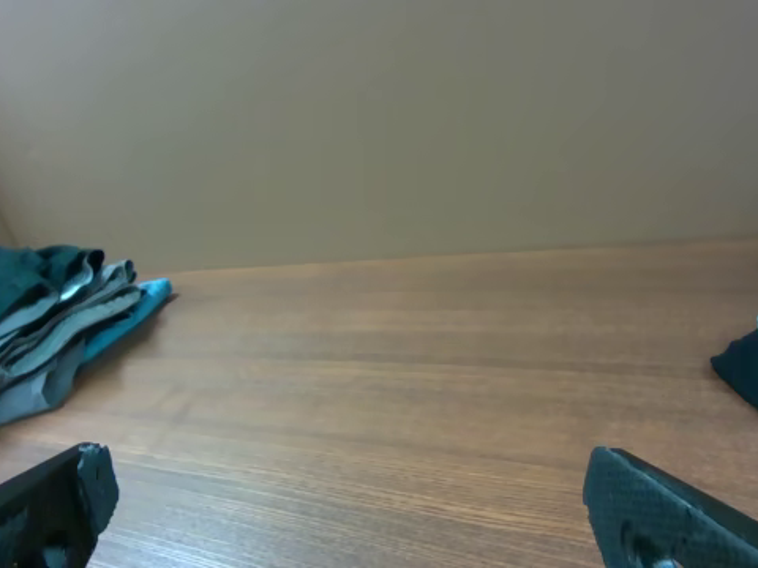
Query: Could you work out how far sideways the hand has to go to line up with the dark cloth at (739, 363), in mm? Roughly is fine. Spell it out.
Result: Two hundred sixty-three millimetres right
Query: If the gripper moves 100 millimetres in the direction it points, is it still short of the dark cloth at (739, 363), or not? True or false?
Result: True
